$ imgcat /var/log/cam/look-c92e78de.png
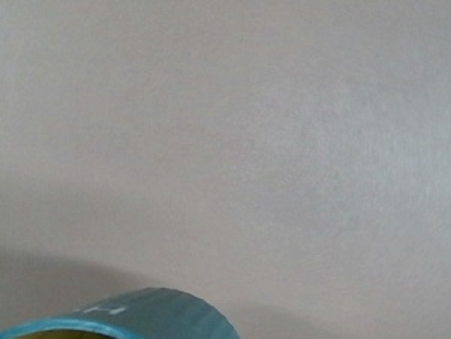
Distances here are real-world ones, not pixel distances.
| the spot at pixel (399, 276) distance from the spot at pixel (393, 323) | 26 mm |
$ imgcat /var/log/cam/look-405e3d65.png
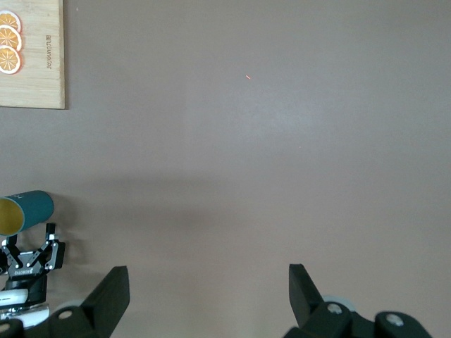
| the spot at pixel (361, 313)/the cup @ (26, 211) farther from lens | the spot at pixel (361, 313) |
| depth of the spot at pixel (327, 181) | 624 mm |
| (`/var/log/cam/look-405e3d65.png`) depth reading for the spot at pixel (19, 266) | 568 mm |
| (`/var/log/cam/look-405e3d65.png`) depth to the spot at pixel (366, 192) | 626 mm |
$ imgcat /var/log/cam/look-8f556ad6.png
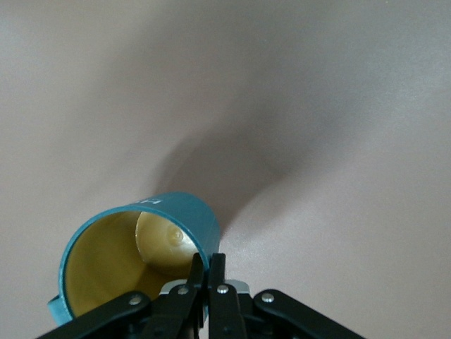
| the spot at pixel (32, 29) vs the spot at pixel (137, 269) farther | the spot at pixel (32, 29) |
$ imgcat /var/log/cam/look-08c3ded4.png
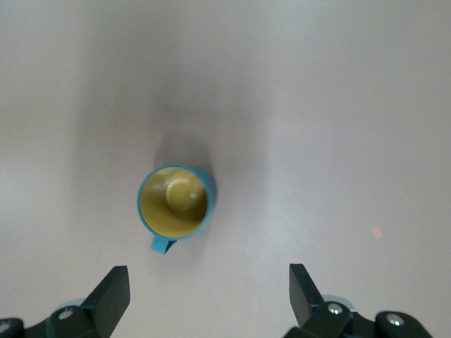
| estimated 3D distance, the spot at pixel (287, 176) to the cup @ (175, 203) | 160 mm |
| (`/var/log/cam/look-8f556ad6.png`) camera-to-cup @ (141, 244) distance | 222 mm |
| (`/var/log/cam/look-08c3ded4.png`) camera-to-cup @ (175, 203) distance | 385 mm |
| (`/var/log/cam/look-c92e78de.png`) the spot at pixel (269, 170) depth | 304 mm |
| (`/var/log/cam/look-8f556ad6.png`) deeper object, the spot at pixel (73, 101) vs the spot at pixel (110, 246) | the spot at pixel (73, 101) |
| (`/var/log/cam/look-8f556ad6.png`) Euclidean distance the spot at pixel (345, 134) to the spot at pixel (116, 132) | 212 mm |
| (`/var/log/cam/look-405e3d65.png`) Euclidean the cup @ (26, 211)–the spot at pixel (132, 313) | 345 mm |
